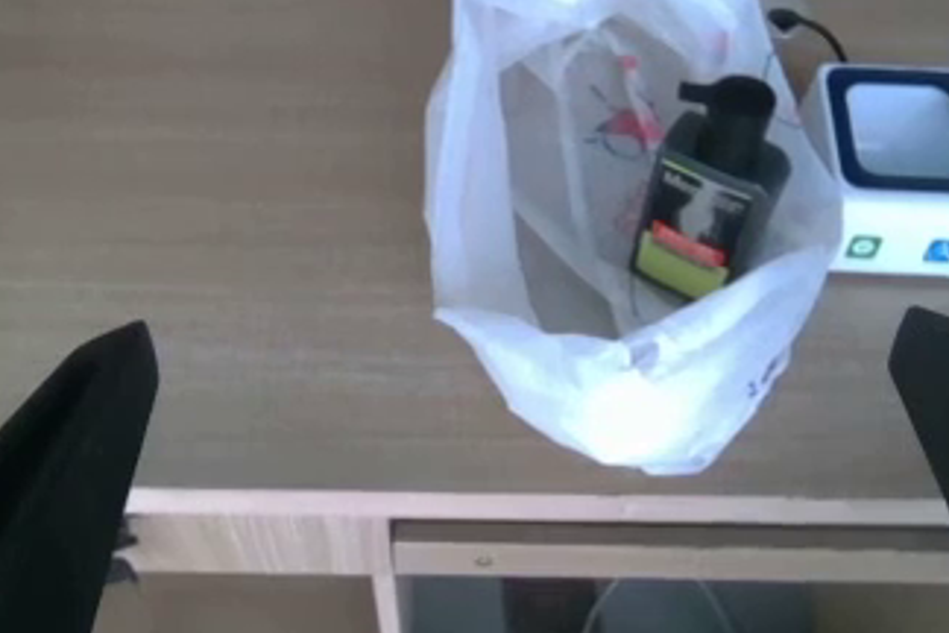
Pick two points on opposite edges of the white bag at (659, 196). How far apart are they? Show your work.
Physical size: about 21.3 cm
Edge pixels: (429, 196), (836, 196)
Size in the image = 836 - 429 = 407 px
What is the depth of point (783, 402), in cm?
51.3
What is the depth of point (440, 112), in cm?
51.4
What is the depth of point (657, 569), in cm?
58.6
